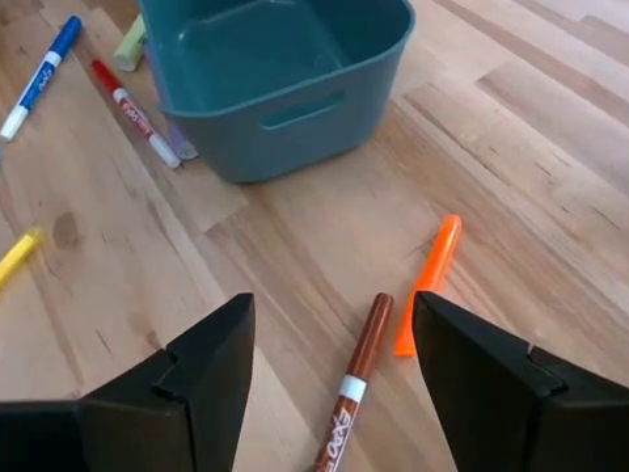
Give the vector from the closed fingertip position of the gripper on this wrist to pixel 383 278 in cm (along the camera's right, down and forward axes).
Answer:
(3.2, 0.5, 13.1)

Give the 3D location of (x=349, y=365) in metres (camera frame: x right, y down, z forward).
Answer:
(0.017, 0.065, 0.214)

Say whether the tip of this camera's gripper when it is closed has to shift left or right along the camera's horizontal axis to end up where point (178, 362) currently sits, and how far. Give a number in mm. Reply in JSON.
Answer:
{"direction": "left", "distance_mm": 29}

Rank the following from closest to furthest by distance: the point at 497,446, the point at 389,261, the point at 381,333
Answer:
the point at 497,446, the point at 381,333, the point at 389,261

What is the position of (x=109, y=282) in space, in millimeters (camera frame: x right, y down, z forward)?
(-126, 28, 254)

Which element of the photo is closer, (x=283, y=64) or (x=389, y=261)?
(x=389, y=261)

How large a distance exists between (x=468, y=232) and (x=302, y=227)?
0.10 meters

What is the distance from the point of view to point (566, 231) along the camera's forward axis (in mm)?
245

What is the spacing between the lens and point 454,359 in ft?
0.27

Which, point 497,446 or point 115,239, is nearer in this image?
point 497,446

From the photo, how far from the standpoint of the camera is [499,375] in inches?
2.69

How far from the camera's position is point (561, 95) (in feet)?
0.96

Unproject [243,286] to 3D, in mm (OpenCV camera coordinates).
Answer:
(-42, 29, 247)

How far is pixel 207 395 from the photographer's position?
0.07 m

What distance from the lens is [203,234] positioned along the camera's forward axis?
26.5cm

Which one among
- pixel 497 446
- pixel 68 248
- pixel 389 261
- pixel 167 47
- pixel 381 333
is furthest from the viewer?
pixel 167 47

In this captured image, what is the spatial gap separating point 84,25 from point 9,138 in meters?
0.14

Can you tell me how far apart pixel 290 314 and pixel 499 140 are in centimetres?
17.5

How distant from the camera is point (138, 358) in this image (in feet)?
0.76

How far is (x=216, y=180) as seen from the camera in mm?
284

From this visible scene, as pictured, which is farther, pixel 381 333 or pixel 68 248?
pixel 68 248

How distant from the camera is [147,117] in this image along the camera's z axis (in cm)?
31.7

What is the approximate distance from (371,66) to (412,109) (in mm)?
97

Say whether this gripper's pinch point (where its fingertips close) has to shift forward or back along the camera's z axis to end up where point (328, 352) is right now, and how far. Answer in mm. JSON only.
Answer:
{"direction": "forward", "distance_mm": 116}

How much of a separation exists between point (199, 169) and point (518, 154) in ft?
0.69

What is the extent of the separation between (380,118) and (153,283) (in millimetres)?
174

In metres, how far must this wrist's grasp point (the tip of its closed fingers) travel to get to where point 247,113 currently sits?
0.13
